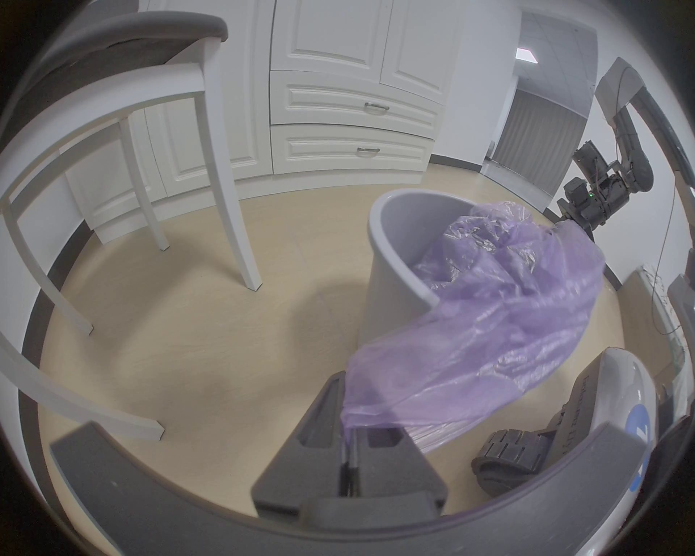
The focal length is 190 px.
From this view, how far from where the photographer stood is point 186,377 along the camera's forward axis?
9.16 inches

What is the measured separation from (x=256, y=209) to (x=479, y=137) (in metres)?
2.38

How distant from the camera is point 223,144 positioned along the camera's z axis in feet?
0.58

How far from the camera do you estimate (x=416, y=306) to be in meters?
0.10

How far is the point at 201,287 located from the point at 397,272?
0.44m

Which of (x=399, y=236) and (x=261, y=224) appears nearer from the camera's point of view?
(x=399, y=236)

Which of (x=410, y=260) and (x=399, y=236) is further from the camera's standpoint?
(x=410, y=260)

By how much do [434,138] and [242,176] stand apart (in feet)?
3.00

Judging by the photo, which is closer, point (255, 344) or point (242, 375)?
point (242, 375)

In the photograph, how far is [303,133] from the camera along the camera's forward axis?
1.823 ft

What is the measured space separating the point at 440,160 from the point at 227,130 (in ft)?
6.10

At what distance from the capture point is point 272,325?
325mm

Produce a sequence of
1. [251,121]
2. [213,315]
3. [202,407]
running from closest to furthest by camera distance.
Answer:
[202,407]
[213,315]
[251,121]

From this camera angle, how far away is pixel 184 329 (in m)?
0.29

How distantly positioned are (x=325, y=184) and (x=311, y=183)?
0.07 m

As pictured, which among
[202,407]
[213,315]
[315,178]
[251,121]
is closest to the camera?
[202,407]

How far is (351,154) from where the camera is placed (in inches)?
27.35

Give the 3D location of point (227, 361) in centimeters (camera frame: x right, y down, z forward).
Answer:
(-20.1, 13.8, 26.8)

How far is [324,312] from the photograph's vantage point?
35.8cm

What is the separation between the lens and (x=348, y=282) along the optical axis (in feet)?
1.37

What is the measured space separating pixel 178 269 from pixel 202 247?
95 millimetres

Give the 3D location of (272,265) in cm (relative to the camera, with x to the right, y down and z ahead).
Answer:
(-17.8, -3.3, 43.0)

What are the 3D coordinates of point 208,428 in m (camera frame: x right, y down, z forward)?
(-0.207, 0.223, 0.190)
